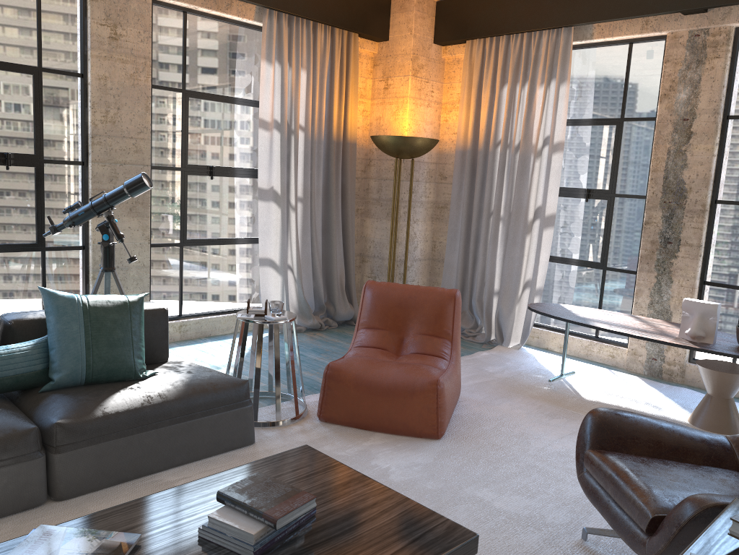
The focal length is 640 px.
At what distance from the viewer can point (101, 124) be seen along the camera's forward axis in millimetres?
4701

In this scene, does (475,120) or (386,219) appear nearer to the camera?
(475,120)

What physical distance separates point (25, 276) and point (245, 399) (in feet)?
7.37

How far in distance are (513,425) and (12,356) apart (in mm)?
2767

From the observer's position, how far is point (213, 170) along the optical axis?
548 cm

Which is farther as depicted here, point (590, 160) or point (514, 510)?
point (590, 160)

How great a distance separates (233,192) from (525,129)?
263 cm

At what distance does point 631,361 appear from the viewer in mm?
5317

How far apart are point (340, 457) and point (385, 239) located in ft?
11.4

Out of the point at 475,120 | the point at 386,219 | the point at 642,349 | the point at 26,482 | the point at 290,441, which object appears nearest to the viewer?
the point at 26,482

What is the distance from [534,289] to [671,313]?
112 centimetres

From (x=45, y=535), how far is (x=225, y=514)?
53 centimetres

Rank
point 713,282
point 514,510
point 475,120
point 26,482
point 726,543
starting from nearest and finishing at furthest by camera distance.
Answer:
point 726,543 < point 26,482 < point 514,510 < point 713,282 < point 475,120

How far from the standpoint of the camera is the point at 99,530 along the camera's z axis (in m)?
1.96

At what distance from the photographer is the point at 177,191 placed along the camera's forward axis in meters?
5.29

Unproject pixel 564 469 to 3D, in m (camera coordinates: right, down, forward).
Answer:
(1.03, 1.01, 3.37)

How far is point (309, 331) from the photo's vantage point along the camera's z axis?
6023mm

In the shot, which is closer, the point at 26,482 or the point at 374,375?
the point at 26,482

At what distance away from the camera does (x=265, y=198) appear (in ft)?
18.6

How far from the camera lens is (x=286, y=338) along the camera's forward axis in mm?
4034

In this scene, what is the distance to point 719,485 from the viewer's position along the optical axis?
2343 millimetres

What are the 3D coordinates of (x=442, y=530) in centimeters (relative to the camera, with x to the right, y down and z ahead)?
(24, 84, 212)

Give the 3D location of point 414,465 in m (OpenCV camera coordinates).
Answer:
(0.23, 0.97, 3.30)
